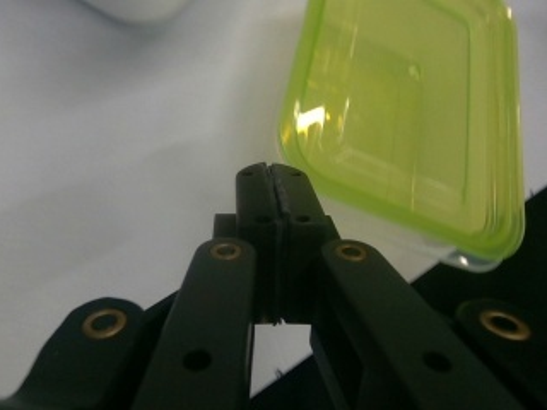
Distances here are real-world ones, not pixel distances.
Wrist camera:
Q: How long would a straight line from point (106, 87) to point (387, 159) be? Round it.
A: Roughly 14 centimetres in a straight line.
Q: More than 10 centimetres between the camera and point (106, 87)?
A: yes
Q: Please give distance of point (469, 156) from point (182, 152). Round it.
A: About 16 centimetres.
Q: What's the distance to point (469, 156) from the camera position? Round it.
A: I'd say 22 centimetres.
